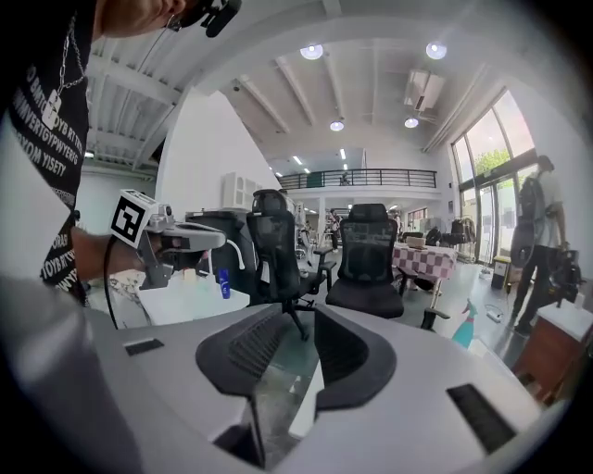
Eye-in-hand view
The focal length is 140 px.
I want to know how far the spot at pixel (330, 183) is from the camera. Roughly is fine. 624 centimeters.
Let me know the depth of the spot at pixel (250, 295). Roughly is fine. 127 centimeters.
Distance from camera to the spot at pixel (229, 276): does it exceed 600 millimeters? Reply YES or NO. YES.
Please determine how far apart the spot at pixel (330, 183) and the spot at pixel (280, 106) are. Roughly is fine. 407 centimeters.
